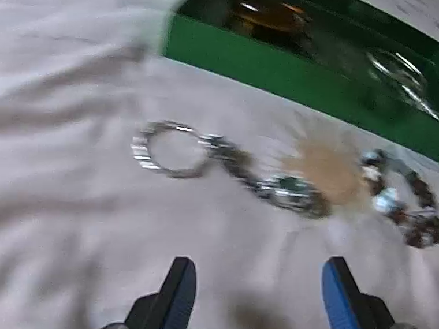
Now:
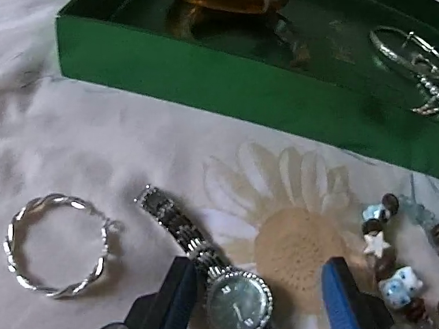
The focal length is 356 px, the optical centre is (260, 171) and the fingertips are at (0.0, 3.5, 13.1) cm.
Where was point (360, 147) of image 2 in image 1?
[358, 123]
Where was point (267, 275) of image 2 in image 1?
[308, 177]
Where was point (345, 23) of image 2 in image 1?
[348, 44]
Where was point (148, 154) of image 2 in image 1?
[229, 107]
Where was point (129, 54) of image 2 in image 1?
[217, 46]
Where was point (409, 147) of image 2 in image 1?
[391, 128]
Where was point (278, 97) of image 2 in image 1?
[307, 86]
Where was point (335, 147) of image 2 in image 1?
[342, 120]
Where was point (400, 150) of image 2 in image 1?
[385, 129]
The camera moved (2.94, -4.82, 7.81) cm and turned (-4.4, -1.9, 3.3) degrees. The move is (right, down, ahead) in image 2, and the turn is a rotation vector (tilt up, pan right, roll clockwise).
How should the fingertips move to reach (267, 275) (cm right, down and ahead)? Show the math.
In image 1: (308, 177)
Lens distortion: small
Without the rotation = (308, 177) rotated by (4.4, 1.9, -3.3) degrees = (320, 146)
Parallax in y = 146 - 275 = -129 px
Pixels from centre = 146 - 171 = -25 px
Depth = (focal length · move down - pixels from centre · move ahead) / parallax = (356 · (-4.82) - (-25) · 7.81) / (-129) = (-1715.92 - (-195.25)) / (-129) = -1520.67 / (-129) = 11.8 cm
Right of the camera ≈ 0.3 cm
Down from the camera ≈ 3.6 cm
Offset = (right, down, depth) - fingertips = (0.3, 3.6, 11.8) - (0.0, 3.5, 13.1) = (0.3, 0.1, -1.3) cm
Between the fingers? yes
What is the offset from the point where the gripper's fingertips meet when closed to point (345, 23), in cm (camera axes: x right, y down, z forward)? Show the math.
In image 1: (348, 44)
Lens distortion: large, but it mostly cancels out here
Without the rotation = (348, 44) rotated by (4.4, 1.9, -3.3) degrees = (355, 6)
Parallax in y = 6 - 23 = -17 px
Pixels from centre = 6 - 171 = -165 px
Depth = (focal length · move down - pixels from centre · move ahead) / parallax = (356 · (-4.82) - (-165) · 7.81) / (-17) = (-1715.92 - (-1288.65)) / (-17) = -427.27 / (-17) = 25.1 cm
Right of the camera ≈ 6.5 cm
Down from the camera ≈ -11.3 cm
Offset = (right, down, depth) - fingertips = (6.5, -11.3, 25.1) - (0.0, 3.5, 13.1) = (6.5, -14.8, 12.0) cm
Between the fingers? no
